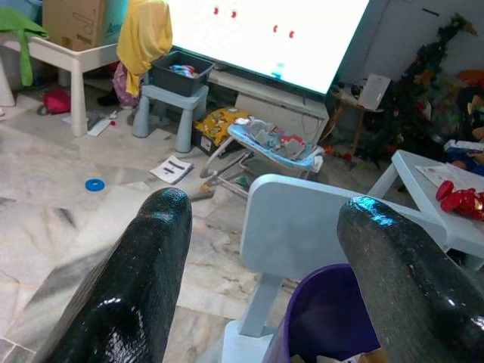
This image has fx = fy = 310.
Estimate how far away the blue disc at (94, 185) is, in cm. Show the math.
Actual span ≈ 7.3 cm
Edge pixels: (85, 185), (104, 185)
Span in pixels = 104 − 85 = 19 px
Distance from the camera = focal length × actual span ÷ span in pixels = 310 × 7.3 ÷ 19 = 119.1 cm
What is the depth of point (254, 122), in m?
1.446
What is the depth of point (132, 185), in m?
1.307
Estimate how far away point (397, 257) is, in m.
0.070
